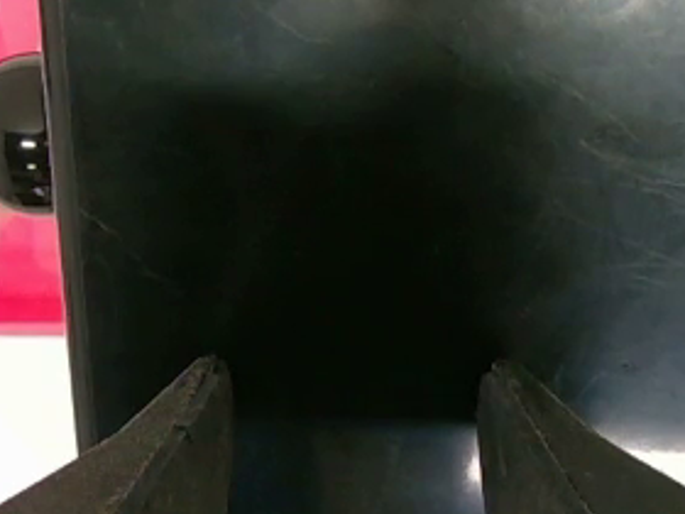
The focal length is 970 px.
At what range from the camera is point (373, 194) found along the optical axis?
143 millimetres

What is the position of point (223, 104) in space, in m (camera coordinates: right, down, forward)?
(-0.017, -0.022, 0.140)

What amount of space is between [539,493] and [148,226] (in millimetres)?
75

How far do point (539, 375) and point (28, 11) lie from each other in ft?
0.772

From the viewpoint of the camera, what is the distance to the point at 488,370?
5.99 inches

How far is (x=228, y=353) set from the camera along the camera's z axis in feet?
0.504

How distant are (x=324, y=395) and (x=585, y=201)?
0.051m

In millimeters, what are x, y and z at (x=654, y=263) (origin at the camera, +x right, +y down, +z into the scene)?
(47, 1, 144)

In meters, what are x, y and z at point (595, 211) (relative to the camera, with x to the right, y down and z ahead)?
(0.038, -0.007, 0.142)

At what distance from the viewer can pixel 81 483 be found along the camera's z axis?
0.096 meters

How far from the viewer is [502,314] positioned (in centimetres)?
14.9

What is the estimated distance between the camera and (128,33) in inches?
5.44

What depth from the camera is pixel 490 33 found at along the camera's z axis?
0.134 meters

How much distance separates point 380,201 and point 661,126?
0.042 m

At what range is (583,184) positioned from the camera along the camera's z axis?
141mm

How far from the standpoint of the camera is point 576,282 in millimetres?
146

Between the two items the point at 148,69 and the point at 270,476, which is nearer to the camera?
the point at 148,69

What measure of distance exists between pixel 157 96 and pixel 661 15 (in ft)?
0.237

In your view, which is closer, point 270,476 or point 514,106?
point 514,106

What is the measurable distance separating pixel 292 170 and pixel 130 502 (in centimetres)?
6.5
